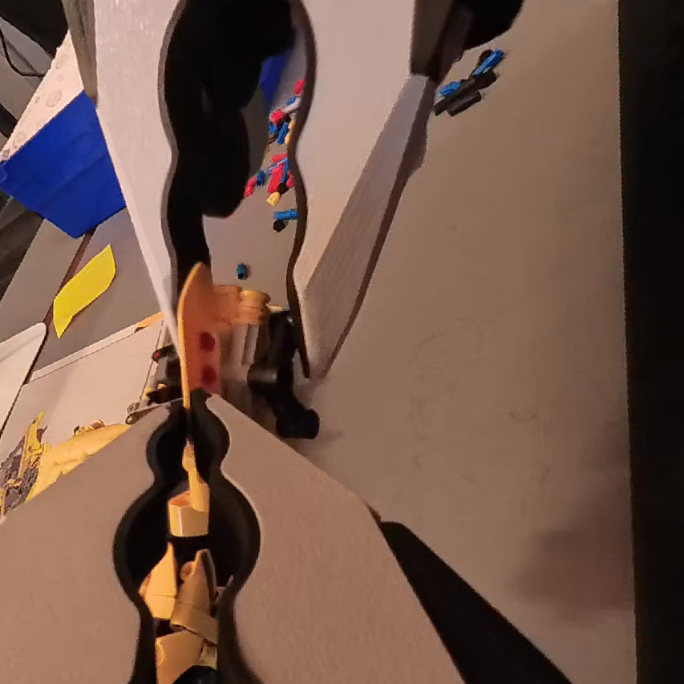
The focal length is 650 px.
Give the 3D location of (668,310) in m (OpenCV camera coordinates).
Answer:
(0.089, -0.005, 0.217)

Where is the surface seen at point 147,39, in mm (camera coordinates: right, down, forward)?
(-44, -64, 148)

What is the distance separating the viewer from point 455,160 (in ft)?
1.175

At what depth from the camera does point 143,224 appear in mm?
155

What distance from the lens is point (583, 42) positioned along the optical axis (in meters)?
0.357

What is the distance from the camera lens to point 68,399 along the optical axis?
45.4 centimetres

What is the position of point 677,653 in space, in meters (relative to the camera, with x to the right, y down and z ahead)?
(0.073, 0.072, 0.155)

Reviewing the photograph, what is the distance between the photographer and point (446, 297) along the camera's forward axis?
0.299 m

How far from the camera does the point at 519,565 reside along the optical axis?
20.4 centimetres

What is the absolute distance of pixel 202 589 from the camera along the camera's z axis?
21.5 cm

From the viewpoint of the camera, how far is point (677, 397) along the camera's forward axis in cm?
19.7

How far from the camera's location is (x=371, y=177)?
14.1 cm
